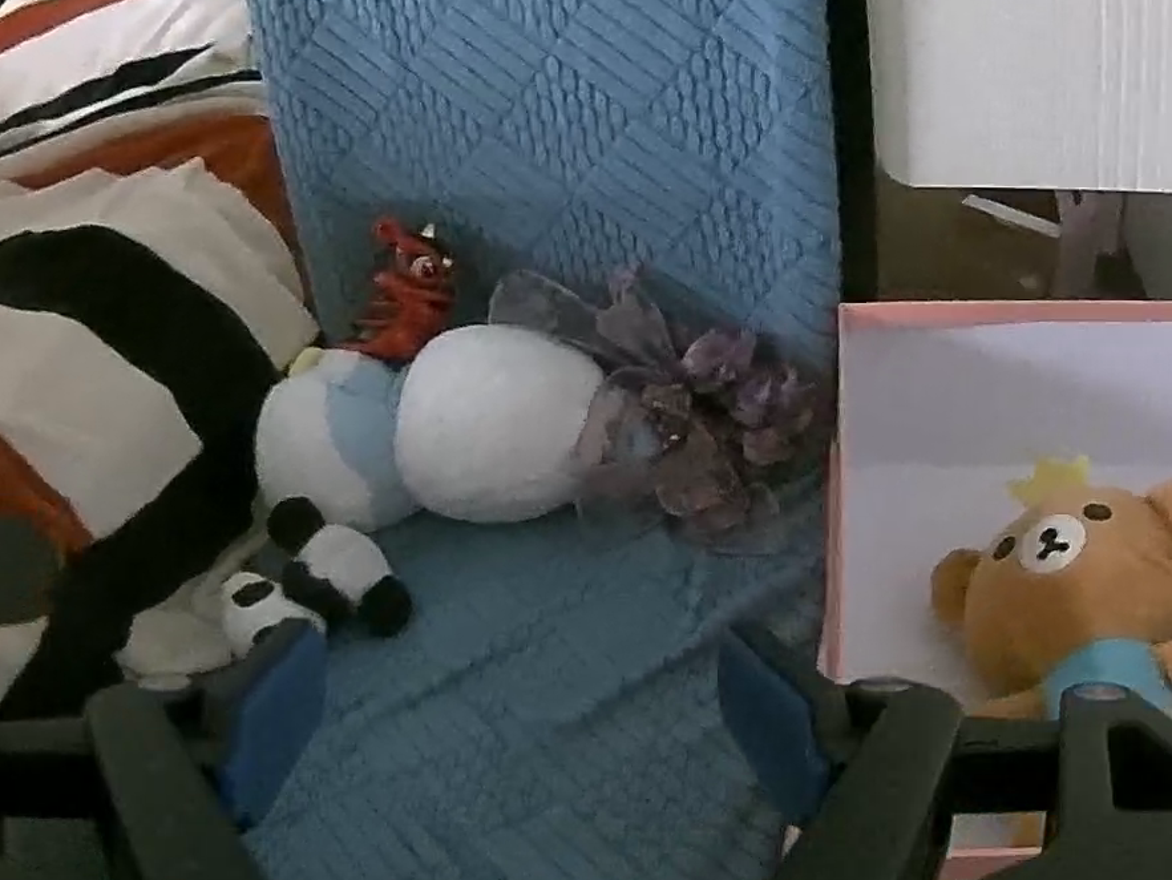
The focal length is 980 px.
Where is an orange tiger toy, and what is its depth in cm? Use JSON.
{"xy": [407, 287], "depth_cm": 57.2}
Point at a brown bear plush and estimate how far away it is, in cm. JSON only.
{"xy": [1084, 580], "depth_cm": 35.3}
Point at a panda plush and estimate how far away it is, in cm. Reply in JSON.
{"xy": [320, 580], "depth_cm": 52.0}
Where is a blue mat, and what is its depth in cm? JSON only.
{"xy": [506, 726], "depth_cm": 44.6}
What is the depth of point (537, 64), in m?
0.505
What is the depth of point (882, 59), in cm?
44.2
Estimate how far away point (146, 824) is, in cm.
6.7
